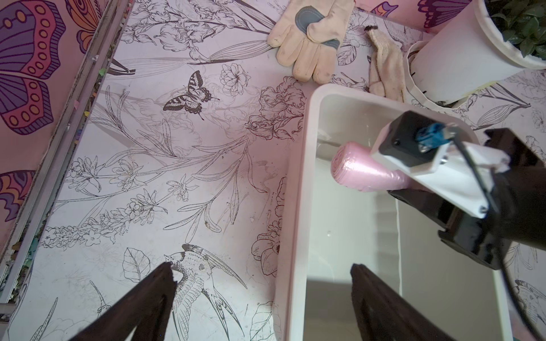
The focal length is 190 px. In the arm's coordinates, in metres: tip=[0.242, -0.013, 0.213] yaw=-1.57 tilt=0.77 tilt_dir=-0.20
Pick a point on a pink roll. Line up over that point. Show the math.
Pink roll: at (357, 172)
Where the gripper would land: (238, 243)
Gap right in the image ≈ 0.097 m
Gap up in the image ≈ 0.067 m
Image right, in the arm's axes = (cos(yaw), sin(yaw)) = (cos(-1.57), sin(-1.57)) = (0.001, -1.000)
Image up, in the arm's axes = (-sin(yaw), cos(yaw)) = (1.000, 0.001)
Move = gap right × image right + gap up × image up = 0.097 × (0.001, -1.000) + 0.067 × (1.000, 0.001) = (0.067, -0.097) m
Goal = tip + move = (0.242, -0.013) + (0.067, -0.097) = (0.309, -0.110) m
Length of the move = √(0.067² + (-0.097)²) = 0.118 m
Lined up before moving (within 0.02 m)? 0.118 ≥ 0.02, so no
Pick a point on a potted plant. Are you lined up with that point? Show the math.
Potted plant: at (490, 44)
Where the gripper would land: (238, 243)
Gap right in the image ≈ 0.357 m
Gap up in the image ≈ 0.266 m
Image right, in the arm's axes = (cos(yaw), sin(yaw)) = (cos(-1.57), sin(-1.57)) = (0.001, -1.000)
Image up, in the arm's axes = (-sin(yaw), cos(yaw)) = (1.000, 0.001)
Move = gap right × image right + gap up × image up = 0.357 × (0.001, -1.000) + 0.266 × (1.000, 0.001) = (0.266, -0.357) m
Goal = tip + move = (0.242, -0.013) + (0.266, -0.357) = (0.508, -0.370) m
Length of the move = √(0.266² + (-0.357)²) = 0.445 m
Lined up (within 0.02 m)? 0.445 ≥ 0.02, so no
